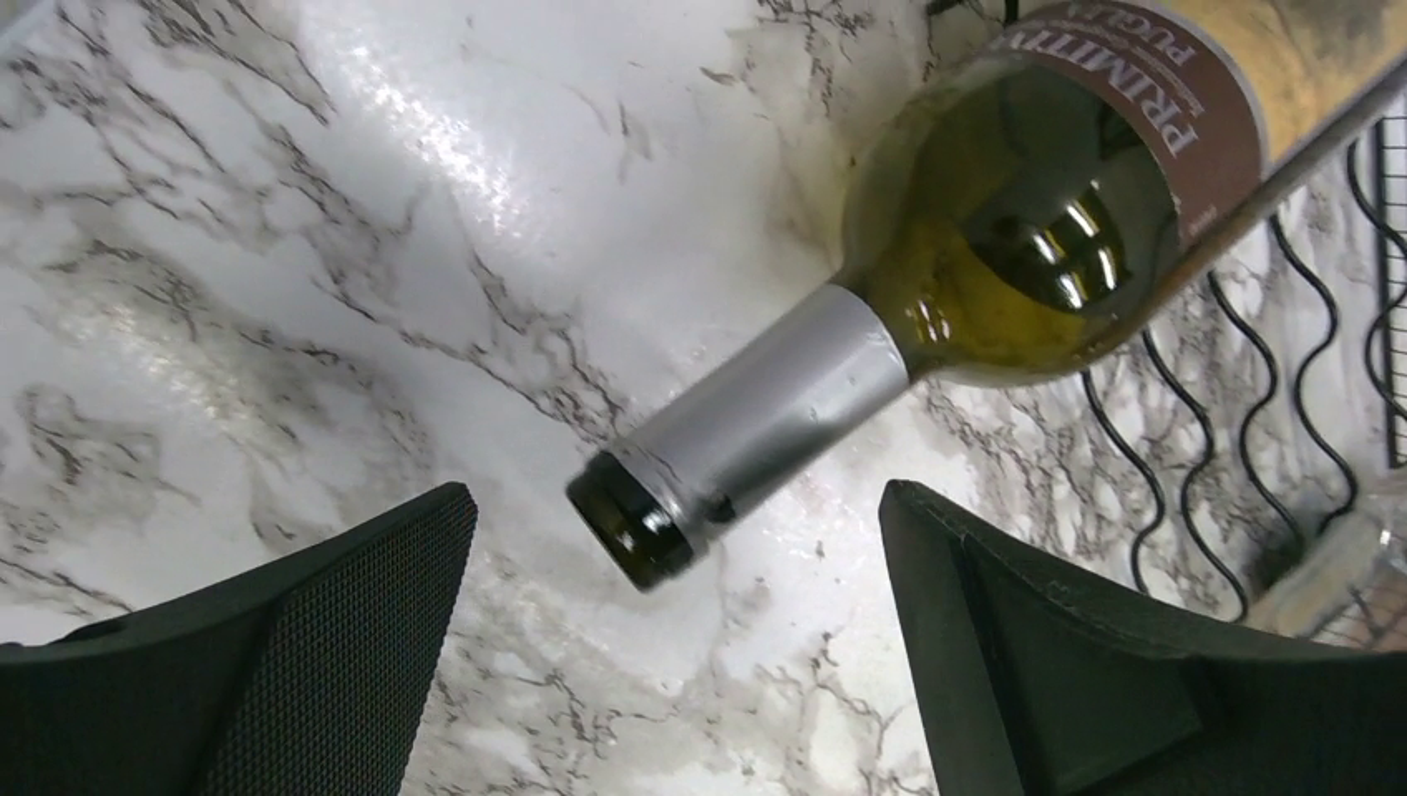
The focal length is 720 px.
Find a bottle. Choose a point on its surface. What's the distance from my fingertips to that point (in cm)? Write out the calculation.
Where the fingertips would meet: pixel (674, 497), depth ≈ 14.9 cm
Bottle: pixel (1072, 169), depth ≈ 13.6 cm
Ahead = object depth - fingertip depth = 13.6 - 14.9 = -1.3 cm
Right of the fingertips ≈ 7.7 cm
Down from the fingertips ≈ -6.4 cm
Distance = √(ahead² + right² + down²) = √((-1.3)² + 7.7² + (-6.4)²) = 10.1 cm
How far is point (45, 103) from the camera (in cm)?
13.2
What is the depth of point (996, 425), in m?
0.249
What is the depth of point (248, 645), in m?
0.076
